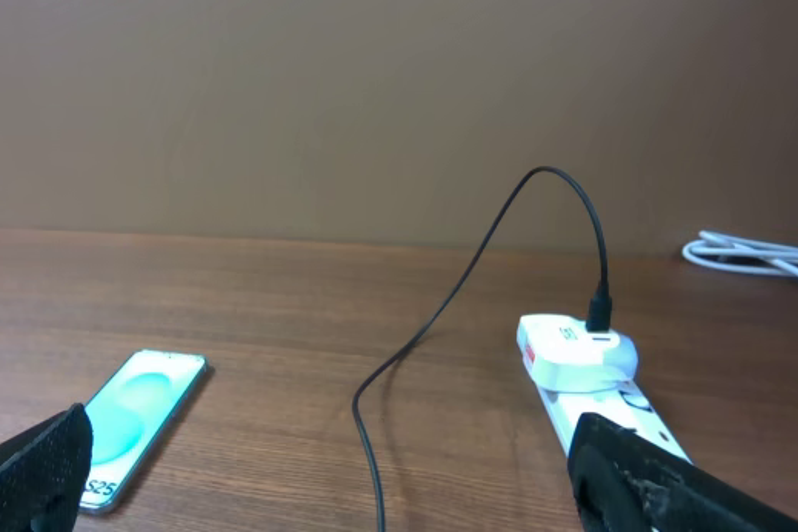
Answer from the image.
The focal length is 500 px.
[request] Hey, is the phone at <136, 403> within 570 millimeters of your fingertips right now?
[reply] yes
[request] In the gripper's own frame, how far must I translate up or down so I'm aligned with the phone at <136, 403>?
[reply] 184 millimeters down
